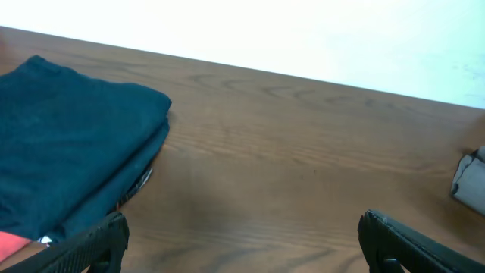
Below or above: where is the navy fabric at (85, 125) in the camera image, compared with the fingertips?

above

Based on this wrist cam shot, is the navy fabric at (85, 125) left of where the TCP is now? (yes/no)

yes

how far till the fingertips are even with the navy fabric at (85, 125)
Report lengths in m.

approx. 0.253 m

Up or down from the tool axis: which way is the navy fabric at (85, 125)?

down

